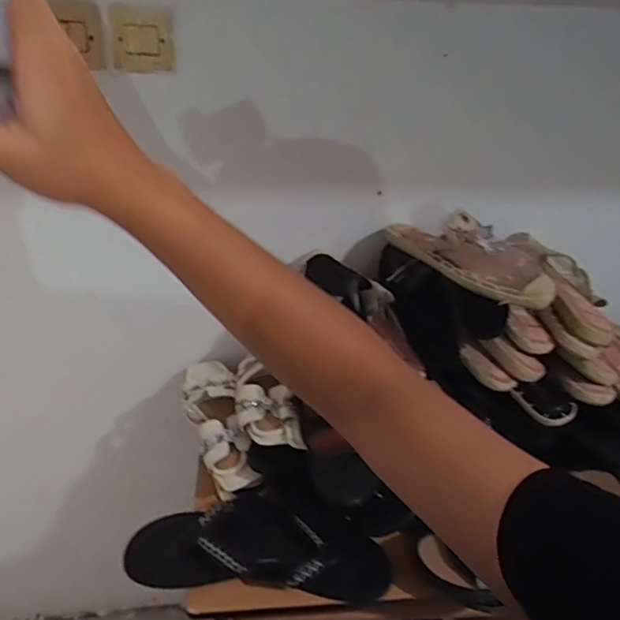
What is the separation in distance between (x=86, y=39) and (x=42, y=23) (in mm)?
501

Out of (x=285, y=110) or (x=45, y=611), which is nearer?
(x=285, y=110)

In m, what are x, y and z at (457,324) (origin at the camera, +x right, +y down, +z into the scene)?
(0.211, 0.021, 0.780)

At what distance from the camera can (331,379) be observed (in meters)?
0.358

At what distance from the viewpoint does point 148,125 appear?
75.6 cm

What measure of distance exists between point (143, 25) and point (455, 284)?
0.532 m

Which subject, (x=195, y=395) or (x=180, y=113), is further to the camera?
(x=195, y=395)

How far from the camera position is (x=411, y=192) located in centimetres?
85.1

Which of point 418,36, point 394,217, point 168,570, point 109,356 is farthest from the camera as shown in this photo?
point 109,356

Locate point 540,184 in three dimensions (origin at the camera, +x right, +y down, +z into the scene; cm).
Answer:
(39.7, -21.5, 93.8)

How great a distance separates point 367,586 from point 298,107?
693 mm

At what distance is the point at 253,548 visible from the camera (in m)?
0.744

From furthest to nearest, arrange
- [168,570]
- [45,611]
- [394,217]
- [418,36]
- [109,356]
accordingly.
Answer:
[45,611] > [109,356] > [394,217] > [418,36] > [168,570]

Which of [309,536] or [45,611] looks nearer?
[309,536]

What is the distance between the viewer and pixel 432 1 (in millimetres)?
722

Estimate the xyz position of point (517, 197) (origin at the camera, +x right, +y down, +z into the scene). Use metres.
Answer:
(0.381, -0.207, 1.003)

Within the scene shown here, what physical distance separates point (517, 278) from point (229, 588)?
0.557 metres

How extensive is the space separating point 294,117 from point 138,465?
2.556ft

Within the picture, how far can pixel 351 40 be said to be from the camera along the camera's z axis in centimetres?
70.8

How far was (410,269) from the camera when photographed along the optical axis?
2.723 ft

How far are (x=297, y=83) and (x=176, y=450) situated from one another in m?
0.740

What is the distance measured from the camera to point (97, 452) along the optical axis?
44.66 inches

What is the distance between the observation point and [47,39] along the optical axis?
25.9 centimetres
